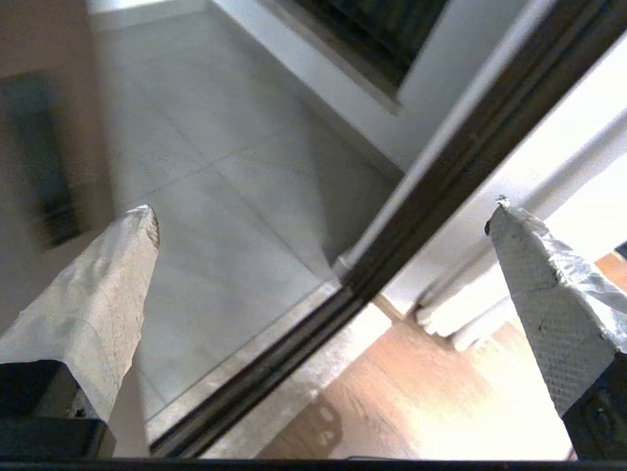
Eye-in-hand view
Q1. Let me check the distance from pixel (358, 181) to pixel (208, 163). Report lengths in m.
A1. 0.59 m or so.

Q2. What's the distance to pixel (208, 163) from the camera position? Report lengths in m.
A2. It's 1.51 m away.

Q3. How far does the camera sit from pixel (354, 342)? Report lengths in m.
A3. Roughly 1.28 m.

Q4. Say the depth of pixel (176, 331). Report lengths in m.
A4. Estimated at 1.16 m.

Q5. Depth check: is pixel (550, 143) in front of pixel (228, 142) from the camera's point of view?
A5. Yes.

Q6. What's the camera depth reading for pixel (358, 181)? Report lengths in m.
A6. Roughly 1.70 m.

